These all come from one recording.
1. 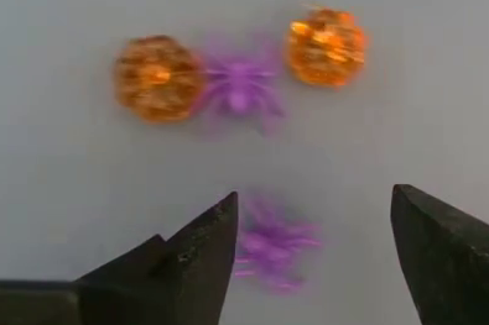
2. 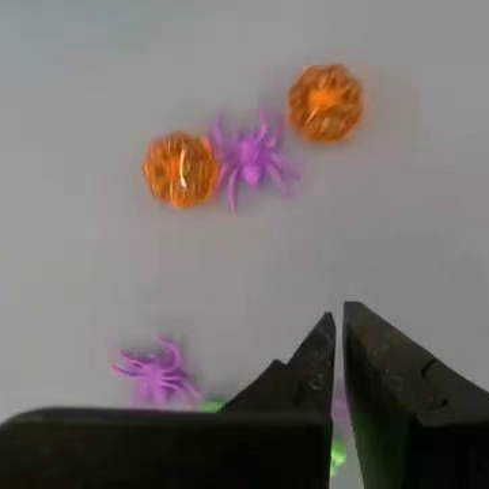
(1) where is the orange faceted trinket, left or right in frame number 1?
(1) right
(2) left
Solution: 2
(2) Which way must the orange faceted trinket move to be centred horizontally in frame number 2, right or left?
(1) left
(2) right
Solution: 1
